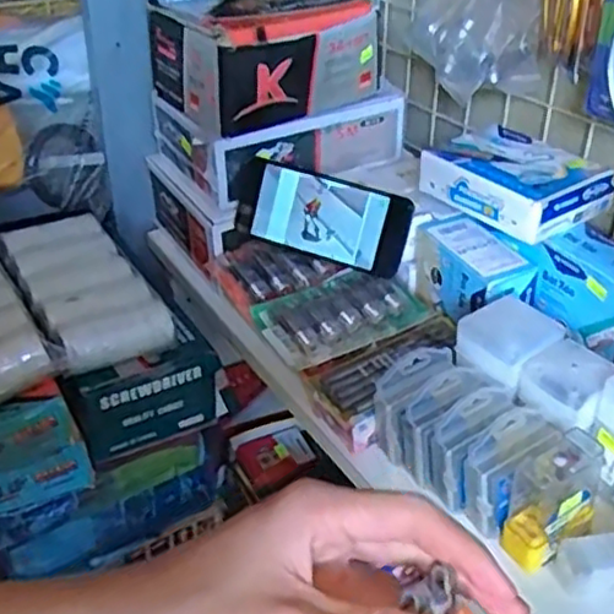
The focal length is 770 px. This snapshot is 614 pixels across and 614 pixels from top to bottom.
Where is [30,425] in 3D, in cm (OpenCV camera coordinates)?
(-20.9, 8.9, 59.4)

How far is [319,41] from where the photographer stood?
0.68 m

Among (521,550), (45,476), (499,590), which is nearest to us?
(499,590)

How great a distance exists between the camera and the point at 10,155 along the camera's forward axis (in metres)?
0.79

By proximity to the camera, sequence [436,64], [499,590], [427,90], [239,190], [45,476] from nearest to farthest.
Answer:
[499,590], [45,476], [436,64], [239,190], [427,90]

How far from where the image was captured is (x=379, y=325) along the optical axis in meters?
0.65

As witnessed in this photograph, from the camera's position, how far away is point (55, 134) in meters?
0.82

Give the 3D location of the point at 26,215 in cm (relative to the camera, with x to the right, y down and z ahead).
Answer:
(-30.2, -9.9, 83.8)

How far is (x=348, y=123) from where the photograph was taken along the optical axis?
765mm

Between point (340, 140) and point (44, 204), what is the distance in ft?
1.07

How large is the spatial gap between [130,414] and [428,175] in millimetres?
342

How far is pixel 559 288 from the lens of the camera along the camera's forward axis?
0.65 meters

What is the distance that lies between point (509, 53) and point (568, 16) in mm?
86

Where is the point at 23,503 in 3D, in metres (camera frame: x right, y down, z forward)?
(-0.222, 0.154, 0.621)

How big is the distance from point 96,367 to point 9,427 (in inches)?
3.09

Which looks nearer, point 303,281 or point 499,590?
point 499,590

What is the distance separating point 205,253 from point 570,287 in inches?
13.52

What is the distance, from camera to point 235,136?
70.0 cm

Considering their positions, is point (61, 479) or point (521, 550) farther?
point (61, 479)

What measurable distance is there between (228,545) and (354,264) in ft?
1.47

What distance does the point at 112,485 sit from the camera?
659mm

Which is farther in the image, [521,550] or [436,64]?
[436,64]

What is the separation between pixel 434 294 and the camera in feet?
2.35
